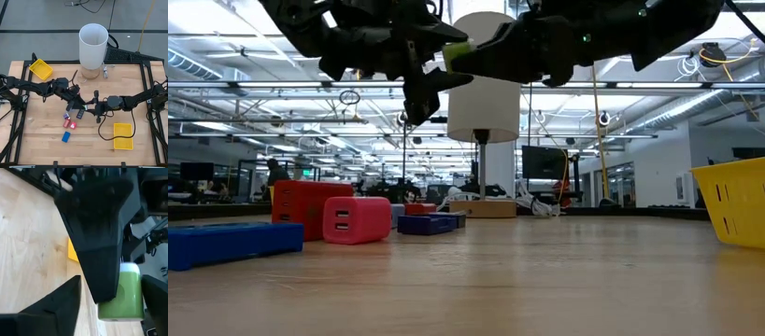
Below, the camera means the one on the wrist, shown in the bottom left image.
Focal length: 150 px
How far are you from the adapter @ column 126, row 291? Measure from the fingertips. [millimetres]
Looks like 19 mm.
